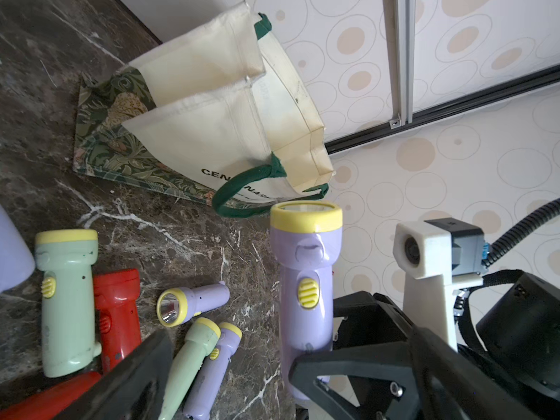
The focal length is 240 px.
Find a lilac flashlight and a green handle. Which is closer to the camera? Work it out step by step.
Lilac flashlight: pixel (305, 235), depth ~ 13.0 cm
Green handle: pixel (269, 170), depth ~ 24.0 cm
Depths: 13.0 < 24.0
Closer to the camera: lilac flashlight
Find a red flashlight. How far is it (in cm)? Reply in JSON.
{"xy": [116, 285], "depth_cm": 25.0}
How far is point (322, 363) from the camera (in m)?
0.139
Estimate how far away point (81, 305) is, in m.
0.223
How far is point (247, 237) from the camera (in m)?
0.568
